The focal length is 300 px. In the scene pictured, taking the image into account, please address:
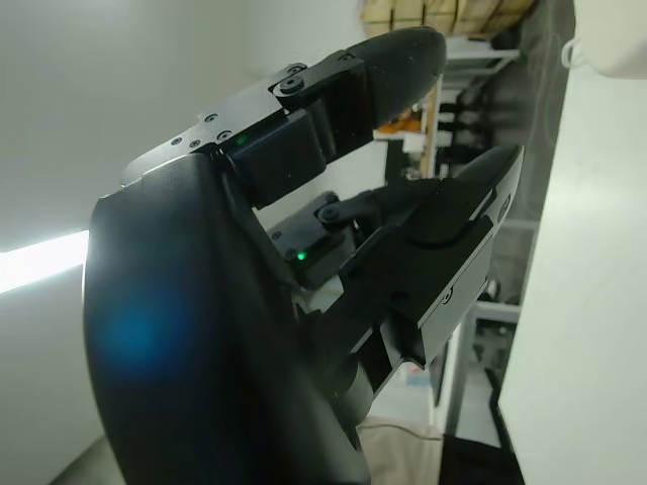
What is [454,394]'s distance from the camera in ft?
3.764

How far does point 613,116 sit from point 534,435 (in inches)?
19.94

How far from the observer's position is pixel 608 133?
367mm

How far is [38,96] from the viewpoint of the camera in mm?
1929

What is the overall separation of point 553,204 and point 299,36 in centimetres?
394.1

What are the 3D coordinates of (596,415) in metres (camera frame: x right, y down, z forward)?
(0.343, 0.221, 0.353)

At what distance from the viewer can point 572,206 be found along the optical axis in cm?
43.8

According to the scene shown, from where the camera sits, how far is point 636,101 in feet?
1.042

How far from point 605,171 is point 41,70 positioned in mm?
2828

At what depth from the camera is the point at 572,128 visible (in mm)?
446

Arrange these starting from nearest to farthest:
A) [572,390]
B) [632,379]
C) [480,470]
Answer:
[632,379], [572,390], [480,470]

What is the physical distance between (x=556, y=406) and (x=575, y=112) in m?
0.440

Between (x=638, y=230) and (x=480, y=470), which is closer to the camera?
(x=638, y=230)

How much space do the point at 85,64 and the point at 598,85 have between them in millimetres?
2874

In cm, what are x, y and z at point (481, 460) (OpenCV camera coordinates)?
(50.0, 68.0, 89.2)

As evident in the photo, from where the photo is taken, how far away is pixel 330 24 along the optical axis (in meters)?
3.524

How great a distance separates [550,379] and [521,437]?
0.164m

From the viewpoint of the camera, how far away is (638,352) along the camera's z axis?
0.980 ft

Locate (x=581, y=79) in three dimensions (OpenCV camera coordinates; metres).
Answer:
(0.385, -0.225, 0.425)

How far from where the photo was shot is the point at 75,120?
2.164 metres

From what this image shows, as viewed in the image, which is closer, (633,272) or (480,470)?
(633,272)

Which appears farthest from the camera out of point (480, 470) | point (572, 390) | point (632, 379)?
point (480, 470)
